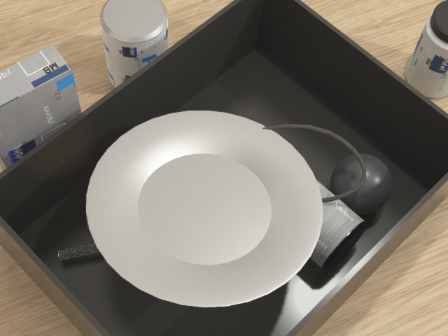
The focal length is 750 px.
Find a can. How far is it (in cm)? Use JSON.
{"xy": [132, 36], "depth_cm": 80.1}
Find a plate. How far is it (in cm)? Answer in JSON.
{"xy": [204, 208], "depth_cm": 72.6}
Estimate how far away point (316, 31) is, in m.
0.829
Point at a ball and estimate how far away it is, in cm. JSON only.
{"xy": [371, 187], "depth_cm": 77.8}
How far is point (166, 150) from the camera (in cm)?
76.1
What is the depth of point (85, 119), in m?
0.743
